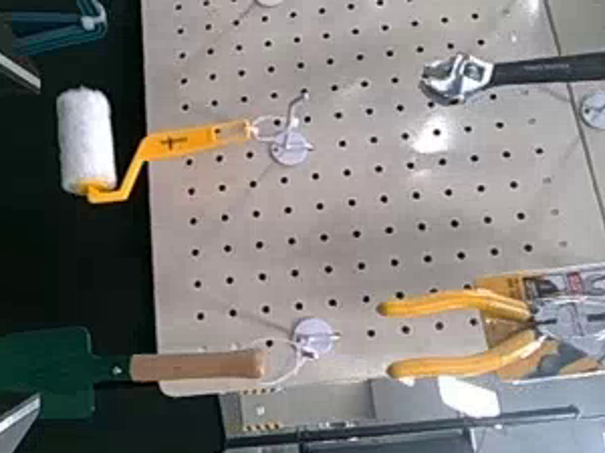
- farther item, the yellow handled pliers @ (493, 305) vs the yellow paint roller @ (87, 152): yellow paint roller
